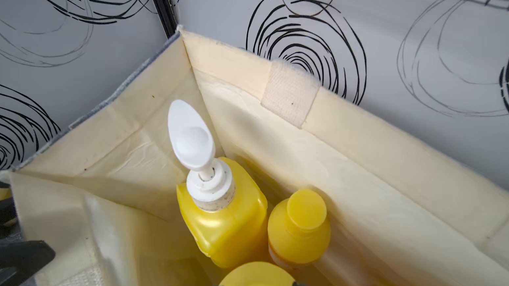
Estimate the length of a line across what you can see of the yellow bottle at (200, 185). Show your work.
Real size ≈ 6.0 cm
Edges: (177, 198), (239, 165)
Size in pixels = √((239 - 177)² + (198 - 165)²) = 70 px
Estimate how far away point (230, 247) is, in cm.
18.3
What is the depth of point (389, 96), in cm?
43.2
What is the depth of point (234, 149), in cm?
23.8
